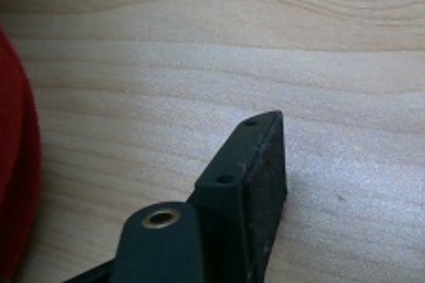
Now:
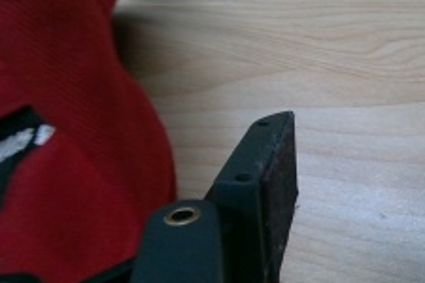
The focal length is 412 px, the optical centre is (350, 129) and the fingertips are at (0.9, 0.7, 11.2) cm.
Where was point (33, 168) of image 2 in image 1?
out of view
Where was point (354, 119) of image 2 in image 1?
[306, 67]
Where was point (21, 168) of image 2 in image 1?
out of view
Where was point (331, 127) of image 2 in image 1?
[275, 75]
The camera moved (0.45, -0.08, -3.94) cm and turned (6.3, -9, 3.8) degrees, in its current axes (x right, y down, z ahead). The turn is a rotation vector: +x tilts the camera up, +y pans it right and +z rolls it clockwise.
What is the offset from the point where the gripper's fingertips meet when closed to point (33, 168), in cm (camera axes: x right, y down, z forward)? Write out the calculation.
Match in image 1: out of view, so can't triangulate
Estimated depth ≈ 16.7 cm
Right of the camera ≈ -13.0 cm
Down from the camera ≈ 1.6 cm
Offset = (right, down, depth) - fingertips = (-13.0, 1.6, 16.7) - (0.9, 0.7, 11.2) = (-13.9, 0.9, 5.5) cm
Between the fingers? no
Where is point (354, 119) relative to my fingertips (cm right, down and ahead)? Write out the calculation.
Match in image 1: (306, 67)
Lens distortion: small
Corrected for the turn = (306, 67) rotated by (-6.3, 9, -3.8) degrees = (369, 114)
Disparity in x = 369 - 354 = 15 px
Pixels from centre = 369 - 350 = 19 px
Depth = (focal length · move right - pixels from centre · move ahead) / disparity = (412 · 0.45 - 19 · (-3.94)) / 15 = (185.4 - (-74.86)) / 15 = 260.26 / 15 = 17.4 cm
Right of the camera = (x - centre x) · depth / focal length = (354 - 350) · 17.4 / 412 = 0.2 cm
Down from the camera = (y - centre y) · depth / focal length = (119 - 129) · 17.4 / 412 = -0.4 cm
Offset = (right, down, depth) - fingertips = (0.2, -0.4, 17.4) - (0.9, 0.7, 11.2) = (-0.7, -1.1, 6.2) cm
Between the fingers? no
